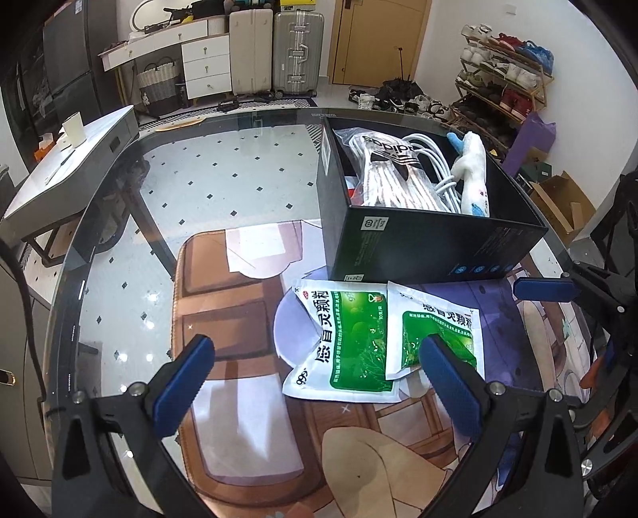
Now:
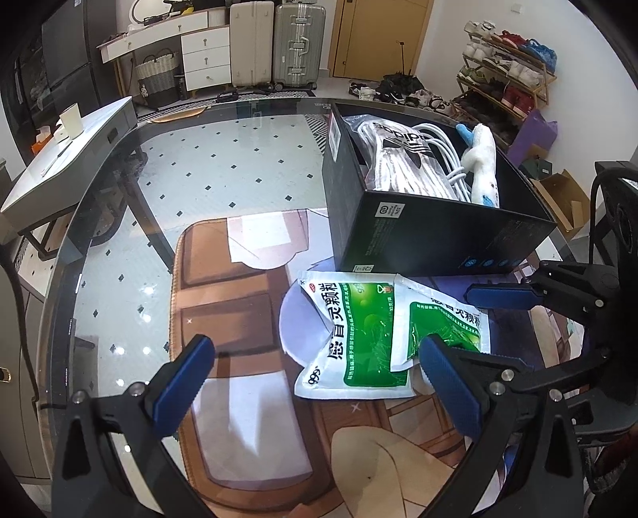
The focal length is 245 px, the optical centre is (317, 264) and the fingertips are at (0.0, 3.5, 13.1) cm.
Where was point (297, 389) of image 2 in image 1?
[286, 389]
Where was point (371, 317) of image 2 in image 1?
[360, 325]
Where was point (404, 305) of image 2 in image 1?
[397, 314]
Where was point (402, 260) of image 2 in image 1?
[393, 269]
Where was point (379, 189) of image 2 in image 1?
[365, 203]
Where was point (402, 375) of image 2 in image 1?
[390, 381]
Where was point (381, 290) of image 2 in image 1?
[371, 299]
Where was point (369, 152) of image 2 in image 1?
[359, 164]
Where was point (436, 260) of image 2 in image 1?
[426, 268]
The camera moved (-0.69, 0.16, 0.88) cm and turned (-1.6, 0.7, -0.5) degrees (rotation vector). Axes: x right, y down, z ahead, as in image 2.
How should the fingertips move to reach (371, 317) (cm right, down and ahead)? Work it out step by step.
Same point in image 1: (360, 325)
Lens distortion: small
Corrected for the turn = (360, 325) rotated by (1.6, -0.7, 0.5) degrees = (356, 318)
Shift in x = 356 − 371 = -15 px
Pixels from centre = 356 − 317 = 39 px
Depth = (focal length × move right − pixels from centre × move ahead) / shift = (245 × (-0.69) − 39 × 0.88) / (-15) = (-169.05 − 34.32) / (-15) = -203.37 / (-15) = 13.6 cm
Right of the camera = (x − centre x) × depth / focal length = (371 − 317) × 13.6 / 245 = 3.0 cm
Down from the camera = (y − centre y) × depth / focal length = (317 − 264) × 13.6 / 245 = 2.9 cm
From the fingertips = (right, down, depth) − fingertips = (3.0, 2.9, 13.6) − (0.0, 3.5, 13.1) = (3.0, -0.6, 0.5) cm
Is that point where the fingertips would close? maybe
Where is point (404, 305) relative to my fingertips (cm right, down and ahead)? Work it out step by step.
Same point in image 1: (397, 314)
Lens distortion: too large to triangulate
Estimated depth ≈ 13.9 cm
Right of the camera ≈ 5.2 cm
Down from the camera ≈ 2.4 cm
From the fingertips = (right, down, depth) − fingertips = (5.2, 2.4, 13.9) − (0.0, 3.5, 13.1) = (5.2, -1.1, 0.8) cm
Is that point where the fingertips would close? no
